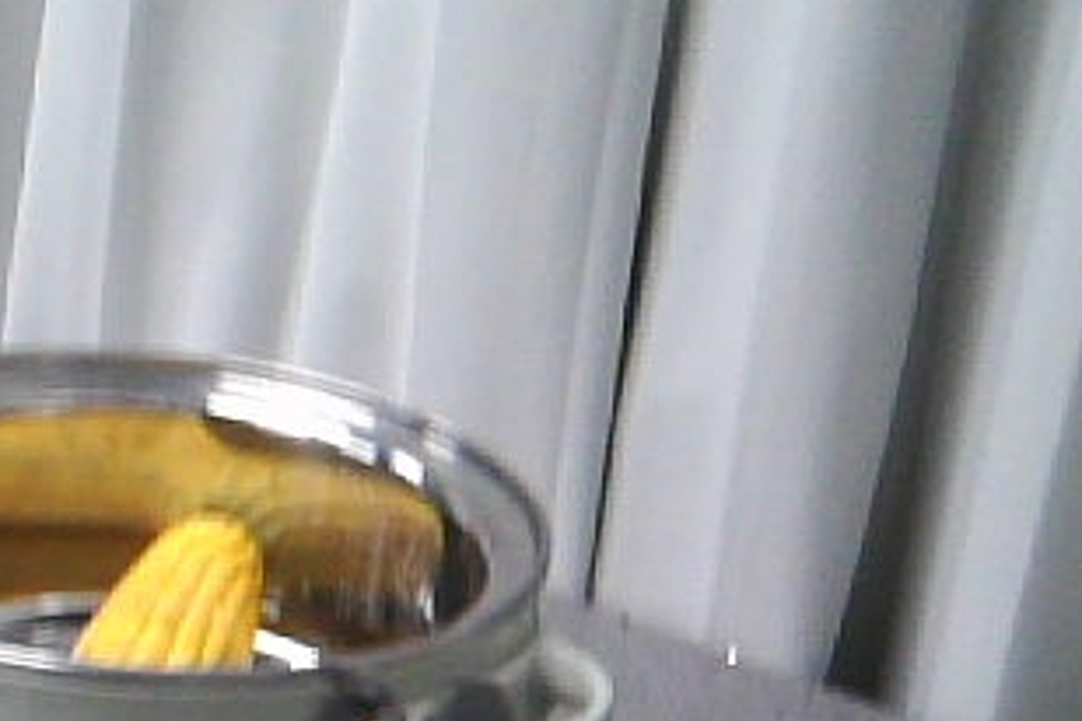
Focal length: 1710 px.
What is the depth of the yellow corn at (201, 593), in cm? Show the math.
True size ≈ 4.4 cm
Edge pixels: (118, 587), (261, 598)
Size in the image = √((261 − 118)² + (598 − 587)²) = 143 px
Distance = focal length × true size ÷ size in the image = 1710 × 4.4 ÷ 143 = 52.6 cm
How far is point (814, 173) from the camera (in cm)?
70.4
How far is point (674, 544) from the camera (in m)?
0.766
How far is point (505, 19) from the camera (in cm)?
74.6
